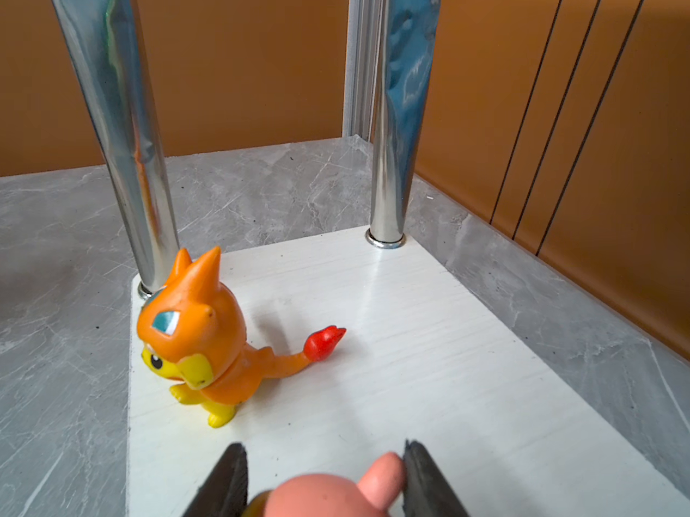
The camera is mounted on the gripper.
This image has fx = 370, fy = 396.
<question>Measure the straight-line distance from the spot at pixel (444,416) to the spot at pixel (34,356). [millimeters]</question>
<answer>Approximately 281 millimeters.</answer>
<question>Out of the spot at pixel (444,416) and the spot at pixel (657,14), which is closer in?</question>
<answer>The spot at pixel (444,416) is nearer.</answer>
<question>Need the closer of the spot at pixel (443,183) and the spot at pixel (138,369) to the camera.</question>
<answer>Pretty sure it's the spot at pixel (138,369).</answer>
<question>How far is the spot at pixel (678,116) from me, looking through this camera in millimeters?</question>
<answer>Approximately 303 millimeters.</answer>
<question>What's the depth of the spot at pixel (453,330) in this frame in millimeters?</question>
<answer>The depth is 213 millimeters.</answer>
